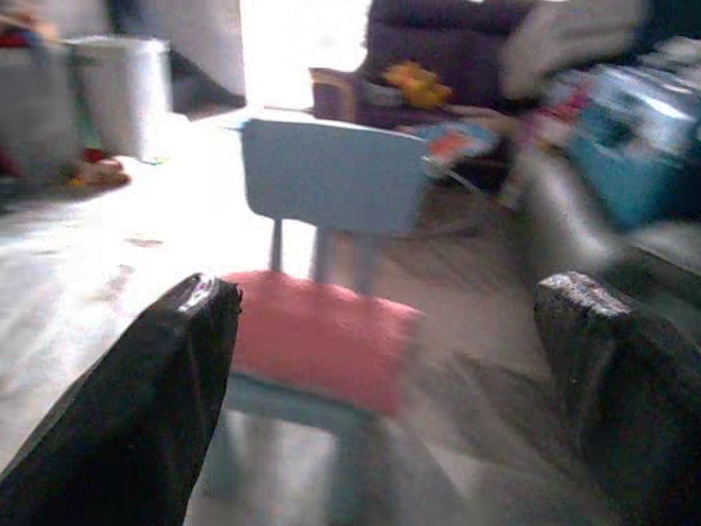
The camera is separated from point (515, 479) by 0.86 meters.
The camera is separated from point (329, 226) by 0.78 meters.
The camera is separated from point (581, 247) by 0.87 meters.
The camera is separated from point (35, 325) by 1.12 meters.
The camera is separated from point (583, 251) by 0.85 meters.
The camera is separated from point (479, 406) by 0.99 meters.
